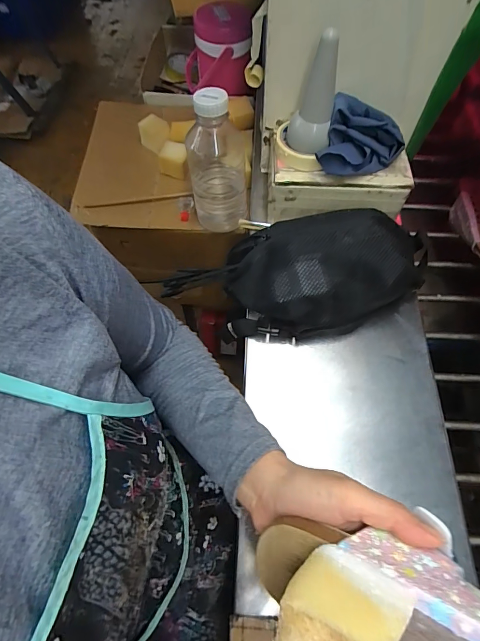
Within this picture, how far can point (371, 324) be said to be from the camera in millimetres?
496

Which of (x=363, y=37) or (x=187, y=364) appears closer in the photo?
(x=187, y=364)

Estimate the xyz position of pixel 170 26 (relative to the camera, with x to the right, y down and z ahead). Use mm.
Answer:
(-174, -742, 942)

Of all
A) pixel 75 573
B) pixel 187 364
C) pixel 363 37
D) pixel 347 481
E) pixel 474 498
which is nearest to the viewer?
pixel 75 573

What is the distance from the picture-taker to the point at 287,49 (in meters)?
0.611

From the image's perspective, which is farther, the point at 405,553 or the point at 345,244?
the point at 345,244

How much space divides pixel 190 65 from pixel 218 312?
1.947 ft

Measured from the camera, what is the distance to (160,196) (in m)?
0.712

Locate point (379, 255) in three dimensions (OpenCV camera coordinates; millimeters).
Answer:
(171, -79, 450)

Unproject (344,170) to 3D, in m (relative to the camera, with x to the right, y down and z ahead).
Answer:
(0.139, -0.198, 0.489)

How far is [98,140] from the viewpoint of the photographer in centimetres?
73.1

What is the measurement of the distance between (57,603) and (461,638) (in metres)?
0.198

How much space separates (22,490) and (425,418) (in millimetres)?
415

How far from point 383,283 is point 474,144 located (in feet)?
1.612

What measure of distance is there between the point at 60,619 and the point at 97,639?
30 millimetres

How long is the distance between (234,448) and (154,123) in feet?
2.203

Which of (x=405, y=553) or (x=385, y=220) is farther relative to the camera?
(x=385, y=220)

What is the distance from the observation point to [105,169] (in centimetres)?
74.3

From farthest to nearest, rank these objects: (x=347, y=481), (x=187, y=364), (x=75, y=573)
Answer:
(x=187, y=364), (x=347, y=481), (x=75, y=573)

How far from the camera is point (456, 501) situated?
0.392 meters

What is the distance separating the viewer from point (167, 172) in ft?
2.433

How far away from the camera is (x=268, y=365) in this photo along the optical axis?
1.580 feet

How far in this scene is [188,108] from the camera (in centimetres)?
80.3
